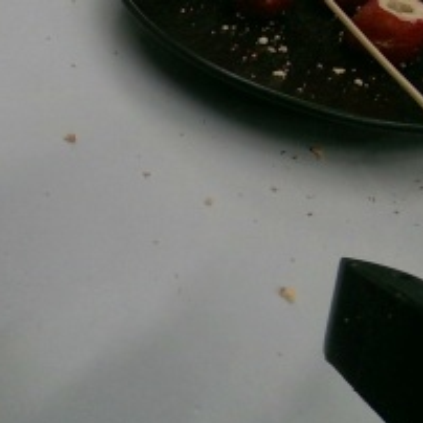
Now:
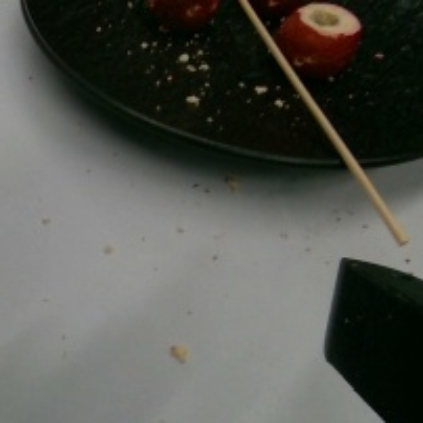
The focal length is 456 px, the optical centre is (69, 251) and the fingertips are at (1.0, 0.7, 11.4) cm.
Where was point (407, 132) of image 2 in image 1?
out of view
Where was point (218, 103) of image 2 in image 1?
[302, 79]
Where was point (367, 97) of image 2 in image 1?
out of view
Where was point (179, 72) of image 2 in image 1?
[260, 51]
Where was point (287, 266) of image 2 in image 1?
[379, 226]
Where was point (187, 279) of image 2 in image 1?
[286, 231]
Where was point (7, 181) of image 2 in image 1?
[105, 138]
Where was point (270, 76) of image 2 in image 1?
[345, 60]
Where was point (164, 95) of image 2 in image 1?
[251, 68]
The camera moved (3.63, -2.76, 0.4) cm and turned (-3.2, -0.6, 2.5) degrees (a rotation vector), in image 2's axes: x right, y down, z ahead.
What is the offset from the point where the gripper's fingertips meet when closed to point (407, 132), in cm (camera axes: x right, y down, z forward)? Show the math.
Same point in image 1: out of view, so can't triangulate
Depth ≈ 16.2 cm
Right of the camera = (x − centre x) × depth / focal length = (407 − 69) × 16.2 / 456 = 12.0 cm
Down from the camera = (y − centre y) × depth / focal length = (132 − 251) × 16.2 / 456 = -4.2 cm
Offset = (right, down, depth) − fingertips = (12.0, -4.2, 16.2) − (1.0, 0.7, 11.4) = (11.0, -4.9, 4.8) cm
Is that point where the fingertips would close? no
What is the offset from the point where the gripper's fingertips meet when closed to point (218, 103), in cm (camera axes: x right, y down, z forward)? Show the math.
Same point in image 1: (302, 79)
Lens distortion: small
Without the rotation = (302, 79) rotated by (3.2, 0.6, -2.5) degrees = (305, 38)
Disparity in x = 305 − 218 = 87 px
Pixels from centre = 305 − 69 = 236 px
Depth = (focal length × move right − pixels from centre × move ahead) / disparity = (456 × 3.63 − 236 × 0.4) / 87 = (1655.28 − 94.4) / 87 = 1560.88 / 87 = 17.9 cm
Right of the camera = (x − centre x) × depth / focal length = (218 − 69) × 17.9 / 456 = 5.8 cm
Down from the camera = (y − centre y) × depth / focal length = (103 − 251) × 17.9 / 456 = -5.8 cm
Offset = (right, down, depth) − fingertips = (5.8, -5.8, 17.9) − (1.0, 0.7, 11.4) = (4.8, -6.5, 6.5) cm
Is that point where the fingertips would close? no
